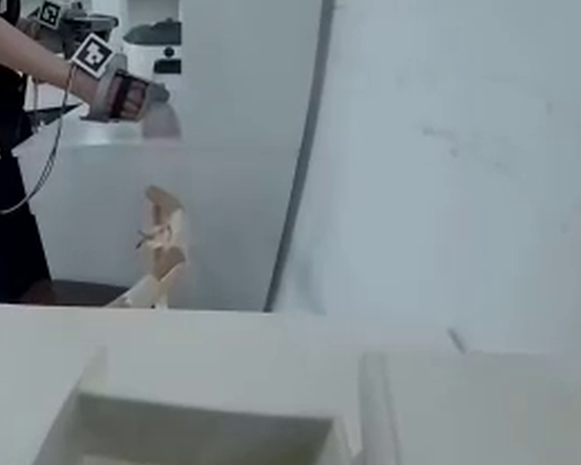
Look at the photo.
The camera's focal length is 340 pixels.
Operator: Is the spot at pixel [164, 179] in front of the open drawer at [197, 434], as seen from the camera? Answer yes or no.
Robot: No.
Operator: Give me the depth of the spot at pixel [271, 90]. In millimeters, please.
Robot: 689 mm.
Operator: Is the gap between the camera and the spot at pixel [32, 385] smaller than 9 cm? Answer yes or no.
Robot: No.
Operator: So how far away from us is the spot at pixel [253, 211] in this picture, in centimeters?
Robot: 79 cm.
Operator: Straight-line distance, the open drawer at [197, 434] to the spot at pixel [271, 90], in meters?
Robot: 0.68 m.
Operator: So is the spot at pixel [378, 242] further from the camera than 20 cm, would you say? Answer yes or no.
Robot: Yes.
